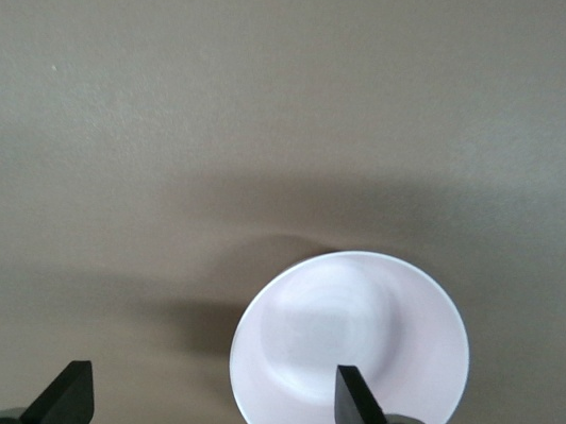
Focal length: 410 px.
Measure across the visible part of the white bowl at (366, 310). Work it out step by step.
Actual span ≈ 12.2 cm
Opposite edges: (234, 393), (458, 315)
Span in the image = √((458 - 234)² + (393 - 315)²) = 237 px
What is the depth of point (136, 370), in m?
0.255
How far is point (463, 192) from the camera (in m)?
0.236
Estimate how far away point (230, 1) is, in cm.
22.0
